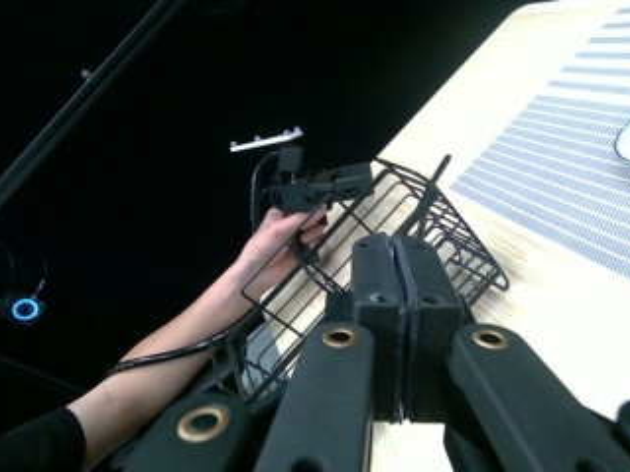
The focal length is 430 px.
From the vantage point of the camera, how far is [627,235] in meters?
0.308

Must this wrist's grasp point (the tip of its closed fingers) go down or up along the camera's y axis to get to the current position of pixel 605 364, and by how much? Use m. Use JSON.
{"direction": "down", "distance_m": 0.079}

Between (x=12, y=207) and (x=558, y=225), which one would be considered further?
(x=12, y=207)

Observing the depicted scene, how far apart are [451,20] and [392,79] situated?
9.85 inches

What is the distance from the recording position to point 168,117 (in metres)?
1.090

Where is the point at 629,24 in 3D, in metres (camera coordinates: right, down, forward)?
(0.342, -0.231, 0.439)

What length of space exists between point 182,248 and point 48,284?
34.7 cm

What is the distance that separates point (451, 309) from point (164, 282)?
130.3 centimetres

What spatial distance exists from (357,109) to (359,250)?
3.963 feet

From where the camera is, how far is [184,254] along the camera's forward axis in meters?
1.265

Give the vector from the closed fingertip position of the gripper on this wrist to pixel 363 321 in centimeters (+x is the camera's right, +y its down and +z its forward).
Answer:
(-0.8, 0.9, -3.2)

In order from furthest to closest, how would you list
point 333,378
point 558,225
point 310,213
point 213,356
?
point 213,356 → point 310,213 → point 558,225 → point 333,378

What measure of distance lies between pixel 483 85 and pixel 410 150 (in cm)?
13.1

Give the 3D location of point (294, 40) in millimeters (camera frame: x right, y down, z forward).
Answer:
(-52, -513, 1123)

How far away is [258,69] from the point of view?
1122 mm

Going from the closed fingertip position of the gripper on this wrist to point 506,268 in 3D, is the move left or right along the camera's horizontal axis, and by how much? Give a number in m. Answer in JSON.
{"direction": "right", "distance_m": 0.154}

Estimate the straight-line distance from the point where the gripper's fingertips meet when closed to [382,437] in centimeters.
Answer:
29.6

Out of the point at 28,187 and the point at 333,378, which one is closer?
the point at 333,378

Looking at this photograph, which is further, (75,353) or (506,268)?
(75,353)

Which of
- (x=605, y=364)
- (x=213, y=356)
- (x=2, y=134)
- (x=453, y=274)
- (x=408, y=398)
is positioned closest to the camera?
(x=408, y=398)

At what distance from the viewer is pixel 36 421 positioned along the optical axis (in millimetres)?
487

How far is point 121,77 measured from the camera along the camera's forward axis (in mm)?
1005

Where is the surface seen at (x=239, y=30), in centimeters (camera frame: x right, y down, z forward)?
(-18.5, -50.8, 107.0)

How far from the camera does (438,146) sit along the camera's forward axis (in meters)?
0.557

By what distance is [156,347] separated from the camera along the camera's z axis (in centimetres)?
53.2

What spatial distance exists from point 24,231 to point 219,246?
473 millimetres

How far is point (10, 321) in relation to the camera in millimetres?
1124
